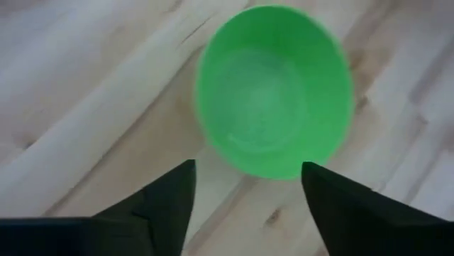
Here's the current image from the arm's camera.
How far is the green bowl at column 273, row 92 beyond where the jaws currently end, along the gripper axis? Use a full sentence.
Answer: The remaining forward travel before the fingers are even with the green bowl is 0.10 m.
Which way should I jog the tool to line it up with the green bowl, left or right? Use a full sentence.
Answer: The green bowl is positioned to the gripper's right.
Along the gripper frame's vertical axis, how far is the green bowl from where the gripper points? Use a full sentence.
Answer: Viewed through the wrist-mounted camera, the green bowl is displaced vertically from the gripper's boresight by 0.02 m up.
